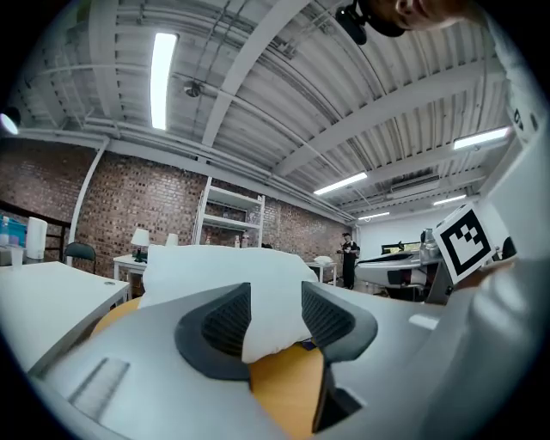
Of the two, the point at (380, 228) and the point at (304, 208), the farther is the point at (380, 228).
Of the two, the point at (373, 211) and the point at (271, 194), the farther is the point at (373, 211).
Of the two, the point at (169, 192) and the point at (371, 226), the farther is the point at (371, 226).
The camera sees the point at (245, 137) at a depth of 2.15 m.
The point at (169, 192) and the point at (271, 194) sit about 2.22 m from each other.
